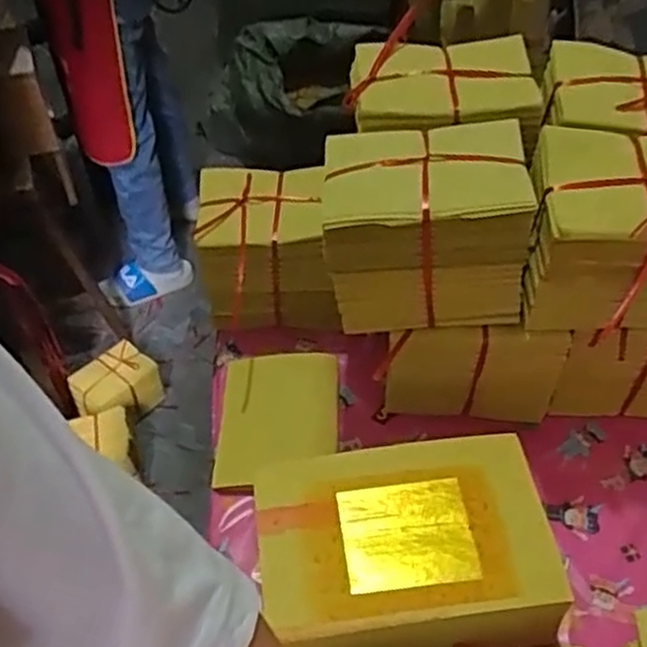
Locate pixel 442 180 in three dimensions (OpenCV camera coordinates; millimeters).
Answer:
(97, -115, 605)

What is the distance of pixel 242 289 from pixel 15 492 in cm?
50.7

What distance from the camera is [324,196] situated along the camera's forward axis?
0.752m

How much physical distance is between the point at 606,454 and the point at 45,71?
1650 millimetres

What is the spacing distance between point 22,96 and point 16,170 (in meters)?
0.152

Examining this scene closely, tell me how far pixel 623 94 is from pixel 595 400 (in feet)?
0.906

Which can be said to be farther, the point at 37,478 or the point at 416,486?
the point at 416,486

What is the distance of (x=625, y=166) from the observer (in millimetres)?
576

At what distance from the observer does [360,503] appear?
1.907 feet

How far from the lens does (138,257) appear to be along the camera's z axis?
1.865 meters

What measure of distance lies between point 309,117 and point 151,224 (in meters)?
0.516

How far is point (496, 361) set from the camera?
664 mm

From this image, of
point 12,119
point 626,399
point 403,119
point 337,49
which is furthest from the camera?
point 337,49

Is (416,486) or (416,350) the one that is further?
(416,350)

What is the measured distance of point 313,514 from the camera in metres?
0.578

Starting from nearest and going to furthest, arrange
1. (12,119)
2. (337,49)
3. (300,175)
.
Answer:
(300,175)
(12,119)
(337,49)

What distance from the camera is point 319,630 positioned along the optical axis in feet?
1.690

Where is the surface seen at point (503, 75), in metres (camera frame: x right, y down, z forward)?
(0.160, -0.217, 0.666)

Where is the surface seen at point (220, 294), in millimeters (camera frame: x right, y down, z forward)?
(-106, -28, 770)

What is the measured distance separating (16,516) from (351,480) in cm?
37.3

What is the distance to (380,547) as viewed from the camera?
1.824 ft

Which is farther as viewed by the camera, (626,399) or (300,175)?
(300,175)

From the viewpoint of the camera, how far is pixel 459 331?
2.120 feet
